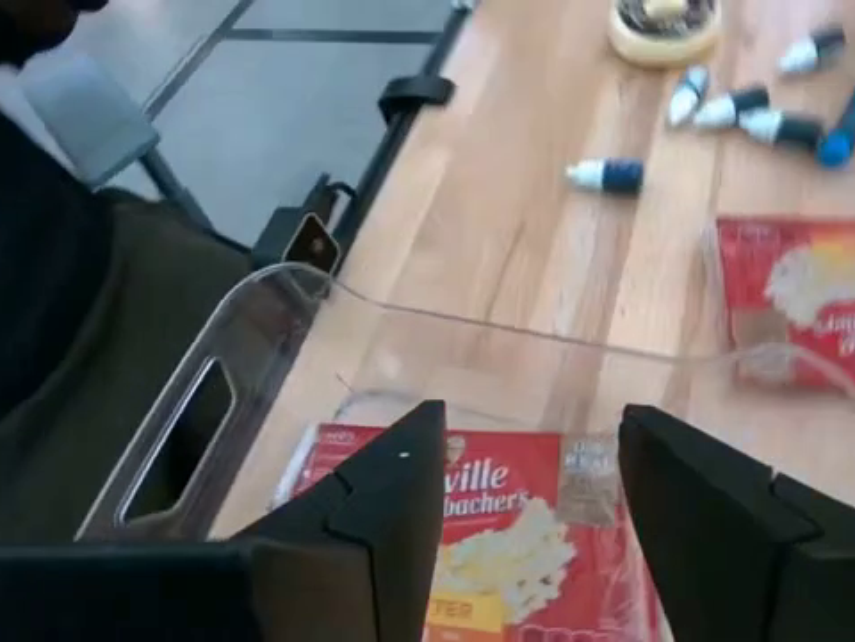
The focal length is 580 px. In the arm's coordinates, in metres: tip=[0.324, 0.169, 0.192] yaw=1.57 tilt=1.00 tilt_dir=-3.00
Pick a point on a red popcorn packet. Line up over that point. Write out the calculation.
Red popcorn packet: at (540, 578)
Where the gripper would land: (589, 595)
Error right in the picture ≈ -0.020 m
Error up in the picture ≈ 0.008 m
Picture right, in the arm's axes = (cos(yaw), sin(yaw)) = (cos(1.57), sin(1.57)) = (0.001, 1.000)
Picture up, in the arm's axes = (-sin(yaw), cos(yaw)) = (-1.000, 0.001)
Move = error right × picture right + error up × picture up = -0.020 × (0.001, 1.000) + 0.008 × (-1.000, 0.001) = (-0.008, -0.020) m
New position = tip + move = (0.324, 0.169) + (-0.008, -0.020) = (0.316, 0.149) m
Length of the move = √((-0.008)² + (-0.020)²) = 0.022 m
Lined up before moving (within 0.02 m)? 0.022 ≥ 0.02, so no
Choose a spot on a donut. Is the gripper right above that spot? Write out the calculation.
Donut: at (663, 32)
Where the gripper would land: (589, 595)
Error right in the picture ≈ 0.098 m
Error up in the picture ≈ 0.368 m
Picture right, in the arm's axes = (cos(yaw), sin(yaw)) = (cos(1.57), sin(1.57)) = (0.001, 1.000)
Picture up, in the arm's axes = (-sin(yaw), cos(yaw)) = (-1.000, 0.001)
Move = error right × picture right + error up × picture up = 0.098 × (0.001, 1.000) + 0.368 × (-1.000, 0.001) = (-0.368, 0.098) m
New position = tip + move = (0.324, 0.169) + (-0.368, 0.098) = (-0.044, 0.267) m
Length of the move = √((-0.368)² + 0.098²) = 0.381 m
Lined up (within 0.02 m)? 0.381 ≥ 0.02, so no
